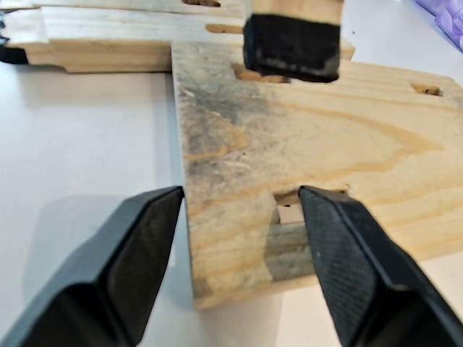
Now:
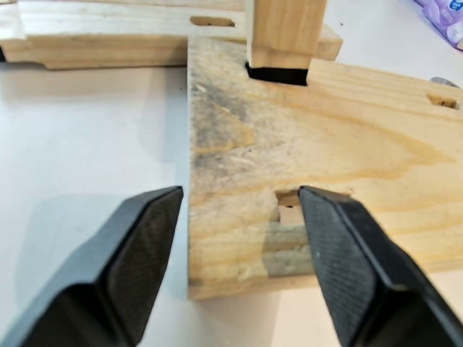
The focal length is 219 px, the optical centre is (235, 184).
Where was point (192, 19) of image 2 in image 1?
[207, 26]
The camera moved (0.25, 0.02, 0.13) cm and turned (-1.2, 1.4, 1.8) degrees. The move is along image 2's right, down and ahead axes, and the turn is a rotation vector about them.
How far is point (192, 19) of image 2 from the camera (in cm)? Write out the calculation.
In image 1: (207, 26)
Lens distortion: small
Corrected for the turn = (207, 26) rotated by (1.2, -1.4, -1.8) degrees = (196, 19)
Parallax in x = 196 - 192 = 4 px, too small to triangulate
Depth ≈ 19.1 cm
